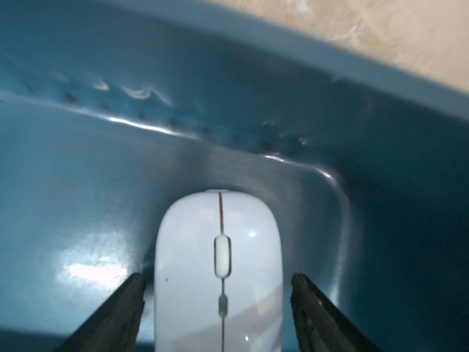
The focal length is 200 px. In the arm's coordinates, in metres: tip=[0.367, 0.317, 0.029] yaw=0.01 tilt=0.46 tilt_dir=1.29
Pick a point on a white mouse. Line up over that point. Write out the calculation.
White mouse: at (217, 258)
Spot straight below the gripper: (220, 287)
Error right in the image ≈ -0.004 m
Error up in the image ≈ 0.021 m
Image right, in the arm's axes = (cos(yaw), sin(yaw)) = (cos(0.01), sin(0.01)) = (1.000, 0.010)
Image up, in the arm's axes = (-sin(yaw), cos(yaw)) = (-0.010, 1.000)
Move = error right × image right + error up × image up = -0.004 × (1.000, 0.010) + 0.021 × (-0.010, 1.000) = (-0.004, 0.021) m
New position = tip + move = (0.367, 0.317) + (-0.004, 0.021) = (0.363, 0.338) m
Distance to move = √((-0.004)² + 0.021²) = 0.021 m
Lined up already (within 0.02 m)? 0.021 ≥ 0.02, so no
